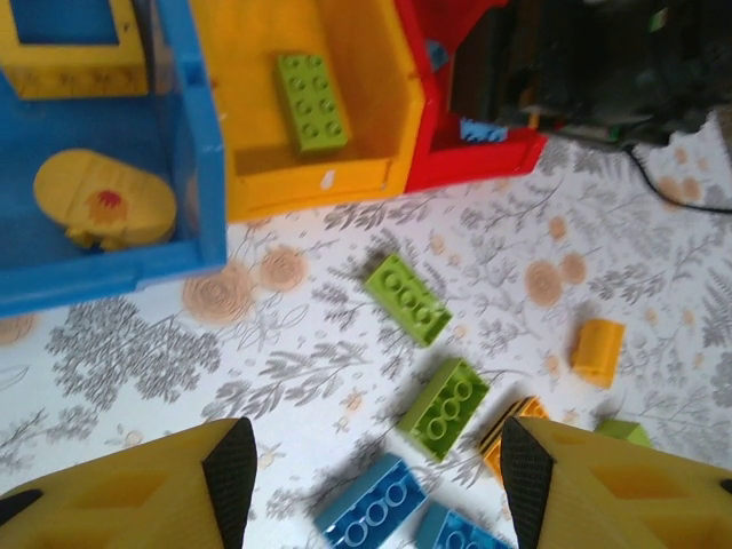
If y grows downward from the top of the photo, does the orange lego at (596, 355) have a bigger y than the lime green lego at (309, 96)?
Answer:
yes
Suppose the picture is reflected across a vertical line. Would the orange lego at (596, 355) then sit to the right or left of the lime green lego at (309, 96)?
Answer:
left
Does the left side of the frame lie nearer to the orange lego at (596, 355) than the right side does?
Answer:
no
